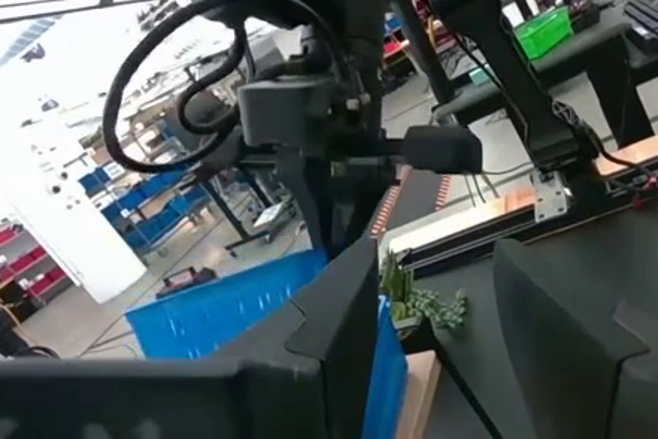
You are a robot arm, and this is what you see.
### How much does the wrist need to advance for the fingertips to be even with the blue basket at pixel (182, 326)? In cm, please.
About 17.3 centimetres

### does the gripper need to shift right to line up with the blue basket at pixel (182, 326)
No

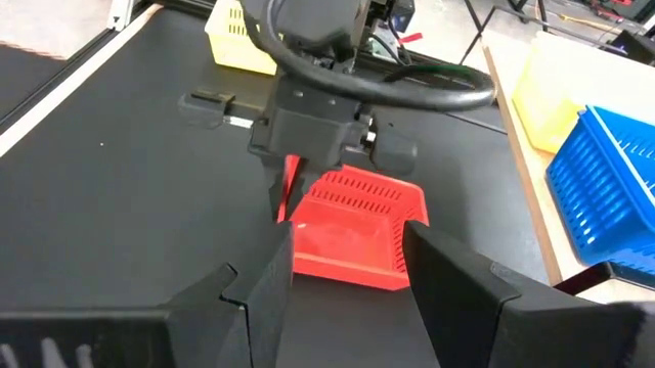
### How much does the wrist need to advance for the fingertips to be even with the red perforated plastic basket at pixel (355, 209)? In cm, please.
About 24.6 centimetres

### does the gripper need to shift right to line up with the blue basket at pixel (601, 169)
Yes

